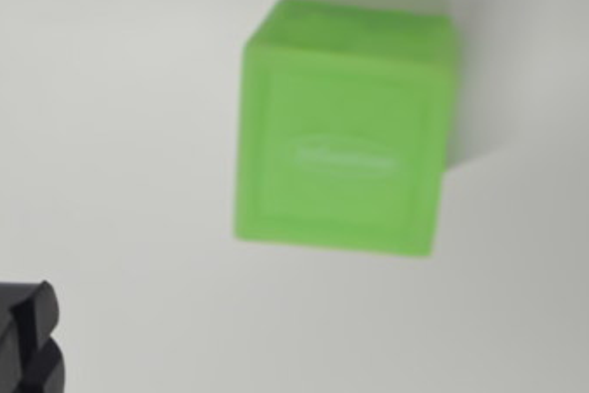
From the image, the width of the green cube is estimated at 5.2 centimeters.
